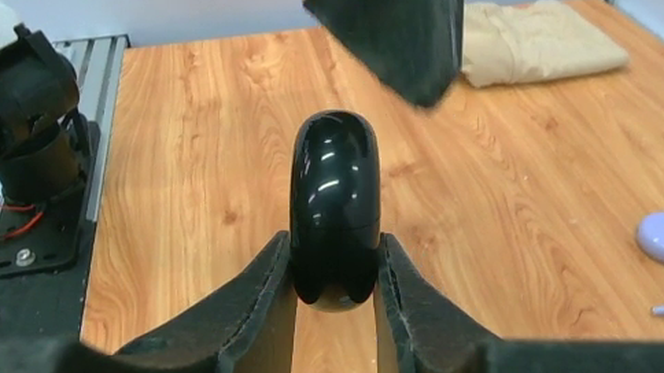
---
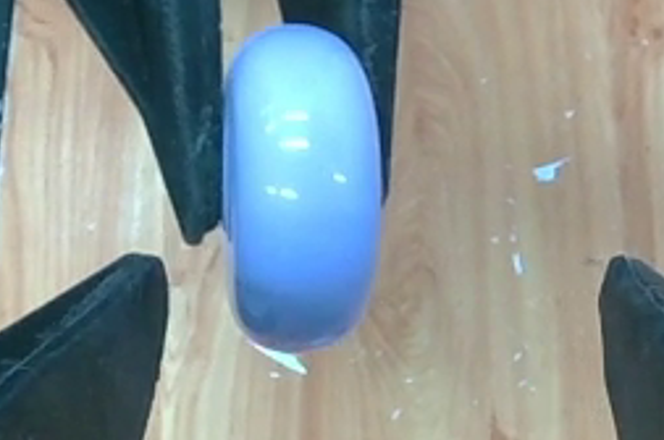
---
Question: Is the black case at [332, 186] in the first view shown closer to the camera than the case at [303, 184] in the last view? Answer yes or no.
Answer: Yes

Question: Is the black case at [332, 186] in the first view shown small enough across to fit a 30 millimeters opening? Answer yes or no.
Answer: Yes

